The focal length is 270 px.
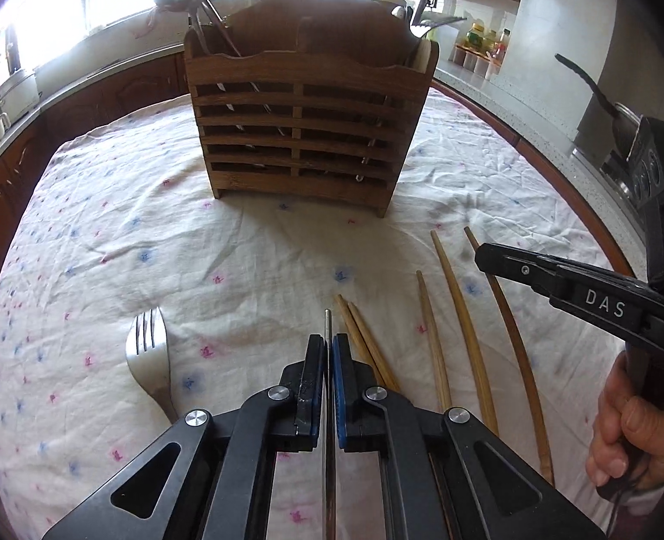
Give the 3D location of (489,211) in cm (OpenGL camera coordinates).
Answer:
(16.0, 5.9, -23.5)

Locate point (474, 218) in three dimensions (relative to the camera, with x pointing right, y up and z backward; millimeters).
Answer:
(135, 49, -224)

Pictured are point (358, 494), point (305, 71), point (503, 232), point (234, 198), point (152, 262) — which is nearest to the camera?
point (358, 494)

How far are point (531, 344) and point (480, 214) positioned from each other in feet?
0.43

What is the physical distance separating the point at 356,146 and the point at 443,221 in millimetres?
103

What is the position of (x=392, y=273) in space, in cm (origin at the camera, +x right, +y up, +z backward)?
(4.0, -0.2, -17.5)

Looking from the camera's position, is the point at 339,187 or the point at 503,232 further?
the point at 503,232

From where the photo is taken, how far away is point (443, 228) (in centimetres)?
20.8

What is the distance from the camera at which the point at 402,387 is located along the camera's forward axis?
0.13 metres

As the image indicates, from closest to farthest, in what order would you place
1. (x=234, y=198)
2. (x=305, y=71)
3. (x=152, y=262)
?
(x=305, y=71) → (x=152, y=262) → (x=234, y=198)

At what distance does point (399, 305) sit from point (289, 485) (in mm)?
120

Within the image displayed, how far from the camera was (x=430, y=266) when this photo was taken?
183 mm

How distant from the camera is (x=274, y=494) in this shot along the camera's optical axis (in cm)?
9.2

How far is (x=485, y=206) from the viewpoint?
0.24 meters

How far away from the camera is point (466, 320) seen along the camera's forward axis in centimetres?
15.8

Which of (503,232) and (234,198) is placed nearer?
(234,198)

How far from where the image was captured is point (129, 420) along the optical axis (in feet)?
0.32

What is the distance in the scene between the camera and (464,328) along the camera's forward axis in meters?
0.16

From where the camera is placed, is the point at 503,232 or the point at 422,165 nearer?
the point at 503,232

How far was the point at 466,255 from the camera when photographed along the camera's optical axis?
194 millimetres

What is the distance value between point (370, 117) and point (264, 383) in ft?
0.53

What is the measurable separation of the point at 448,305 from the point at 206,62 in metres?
0.22

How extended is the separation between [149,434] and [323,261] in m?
0.15
